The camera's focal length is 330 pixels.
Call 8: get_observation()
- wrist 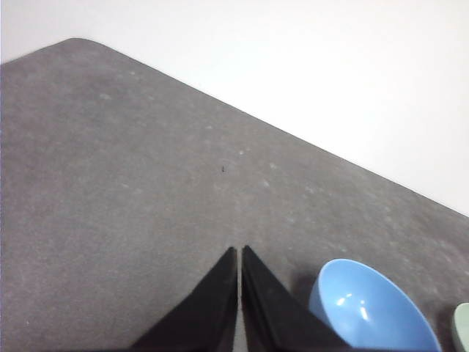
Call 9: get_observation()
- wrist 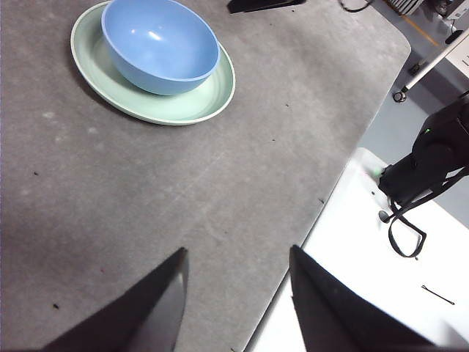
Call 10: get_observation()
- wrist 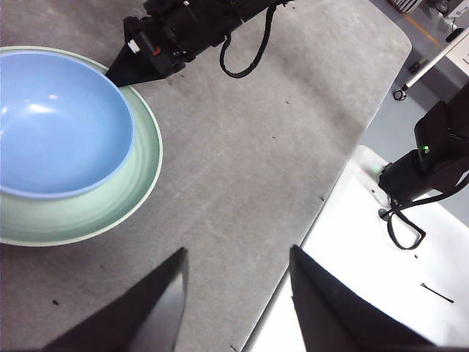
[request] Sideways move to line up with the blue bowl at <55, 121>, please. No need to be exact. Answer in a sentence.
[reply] Measured left/right from the fingertips, the blue bowl at <55, 121> sits 17 cm to the left.
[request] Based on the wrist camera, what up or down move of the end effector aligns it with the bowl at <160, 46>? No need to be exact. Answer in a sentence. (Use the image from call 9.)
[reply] In the wrist camera image, the vertical offset of the bowl at <160, 46> from the gripper's pointing line is 8 cm up.
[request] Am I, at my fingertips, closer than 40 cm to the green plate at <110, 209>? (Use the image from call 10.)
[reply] yes
